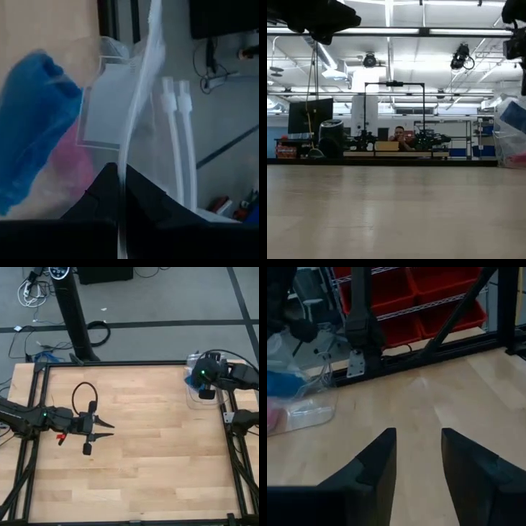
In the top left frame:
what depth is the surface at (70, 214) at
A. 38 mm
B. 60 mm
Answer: B
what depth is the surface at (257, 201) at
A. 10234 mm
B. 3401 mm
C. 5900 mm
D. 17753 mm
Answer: B
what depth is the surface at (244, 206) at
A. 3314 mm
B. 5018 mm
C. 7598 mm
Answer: A
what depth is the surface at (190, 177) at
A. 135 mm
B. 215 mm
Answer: B
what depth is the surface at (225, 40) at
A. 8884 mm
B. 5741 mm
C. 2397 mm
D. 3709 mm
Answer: C
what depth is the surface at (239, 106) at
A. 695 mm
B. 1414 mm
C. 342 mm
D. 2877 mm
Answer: D
